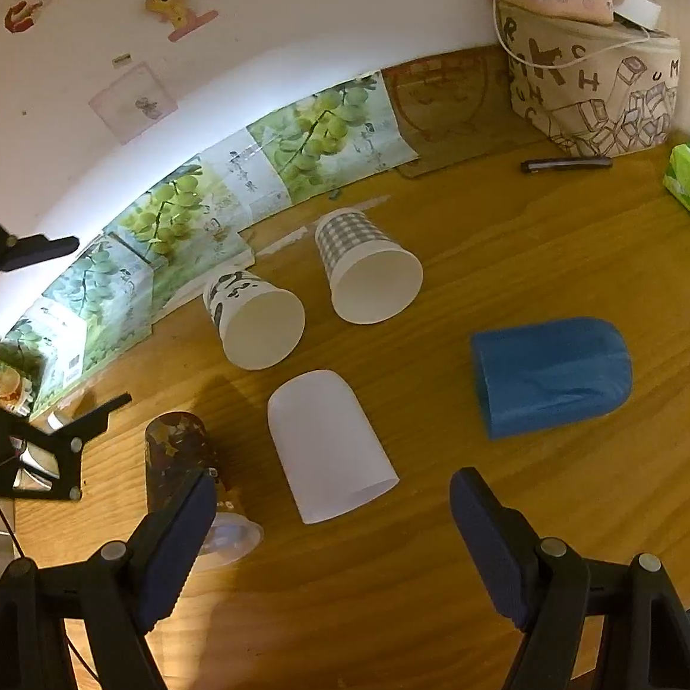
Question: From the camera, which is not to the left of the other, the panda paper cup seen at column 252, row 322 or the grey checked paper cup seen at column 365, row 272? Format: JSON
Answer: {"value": "the grey checked paper cup"}

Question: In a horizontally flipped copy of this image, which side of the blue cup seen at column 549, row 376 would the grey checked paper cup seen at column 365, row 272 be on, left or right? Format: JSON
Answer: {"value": "right"}

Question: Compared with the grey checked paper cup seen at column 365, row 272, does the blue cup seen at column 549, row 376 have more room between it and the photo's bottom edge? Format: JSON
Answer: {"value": "no"}

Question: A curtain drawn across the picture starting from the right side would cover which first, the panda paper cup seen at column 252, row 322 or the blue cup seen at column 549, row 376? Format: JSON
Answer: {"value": "the blue cup"}

